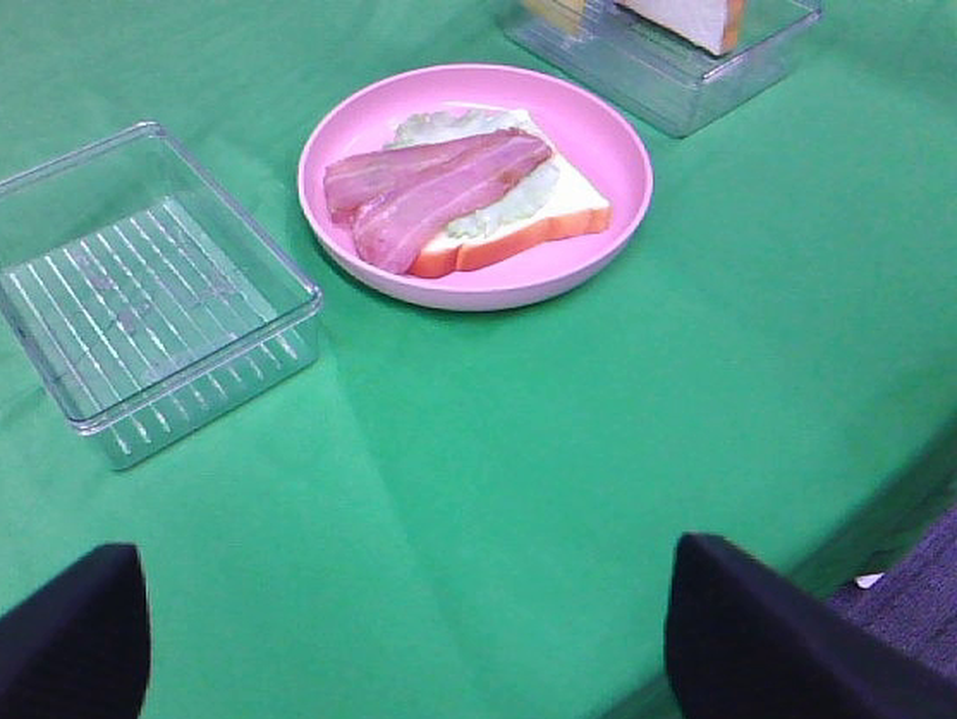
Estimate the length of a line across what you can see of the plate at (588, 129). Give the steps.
Physical size: about 20.8 cm
Opposite edges: (298, 187), (652, 187)
Size in pixels = 652 - 298 = 354 px
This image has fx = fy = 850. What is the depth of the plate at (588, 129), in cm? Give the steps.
Depth = focal length * physical size / size in pixels = 850 * 20.8 / 354 = 49.9 cm
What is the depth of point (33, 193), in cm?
49.4
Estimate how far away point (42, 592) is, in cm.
10.0
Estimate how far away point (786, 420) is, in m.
0.430
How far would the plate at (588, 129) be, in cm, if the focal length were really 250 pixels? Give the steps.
Depth = focal length * physical size / size in pixels = 250 * 20.8 / 354 = 14.7 cm
